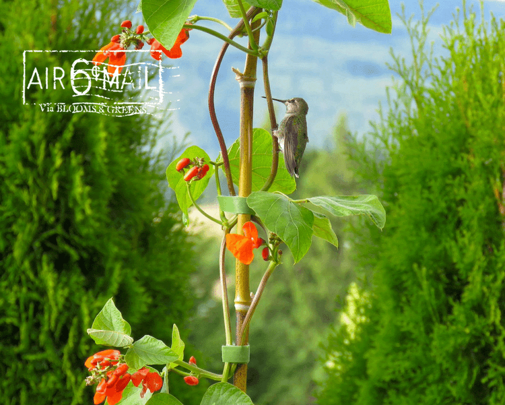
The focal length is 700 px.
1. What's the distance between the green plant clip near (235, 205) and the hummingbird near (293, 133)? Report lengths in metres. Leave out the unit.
0.111
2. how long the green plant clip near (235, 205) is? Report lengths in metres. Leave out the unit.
0.041
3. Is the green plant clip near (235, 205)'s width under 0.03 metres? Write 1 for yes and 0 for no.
1
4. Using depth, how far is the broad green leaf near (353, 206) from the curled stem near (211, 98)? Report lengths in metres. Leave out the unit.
0.191
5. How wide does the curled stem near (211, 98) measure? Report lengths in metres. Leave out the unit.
0.006
